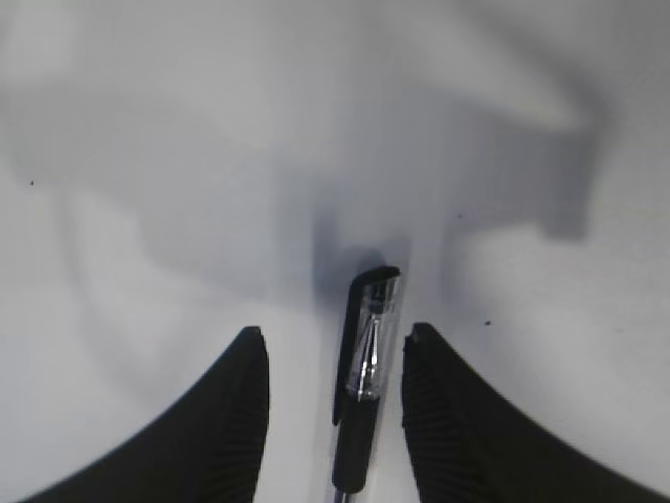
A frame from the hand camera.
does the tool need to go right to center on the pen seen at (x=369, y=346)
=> yes
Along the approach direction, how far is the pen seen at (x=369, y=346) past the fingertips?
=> Estimated 16 millimeters.
